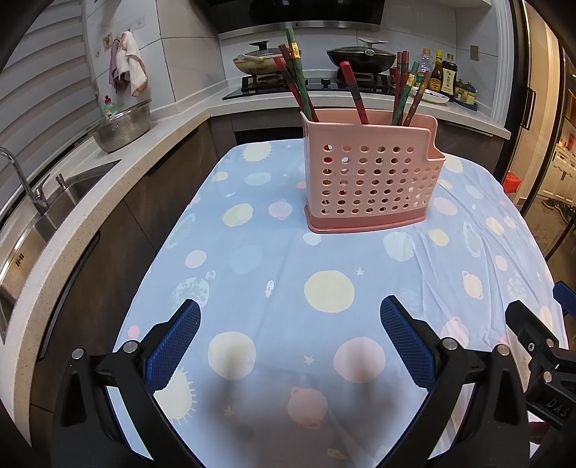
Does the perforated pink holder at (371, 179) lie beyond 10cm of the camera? Yes
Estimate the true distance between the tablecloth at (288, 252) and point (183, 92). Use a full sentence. The distance separating the tablecloth at (288, 252) and point (183, 92) is roughly 89.4cm.
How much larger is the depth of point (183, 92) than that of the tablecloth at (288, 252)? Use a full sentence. The depth gap between the tablecloth at (288, 252) and the farther point (183, 92) is 45.9cm.
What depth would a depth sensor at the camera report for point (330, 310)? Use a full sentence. Point (330, 310) appears at a camera distance of 21.4cm.
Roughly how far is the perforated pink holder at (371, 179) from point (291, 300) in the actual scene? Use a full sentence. The direct distance between the perforated pink holder at (371, 179) and point (291, 300) works out to 15.9cm.
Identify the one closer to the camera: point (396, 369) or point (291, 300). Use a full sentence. Point (396, 369) and point (291, 300) differ in depth, and the closer of them is point (396, 369).
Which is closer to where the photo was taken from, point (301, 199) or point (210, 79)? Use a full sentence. From the camera's viewpoint, the closer of point (301, 199) and point (210, 79) is point (301, 199).
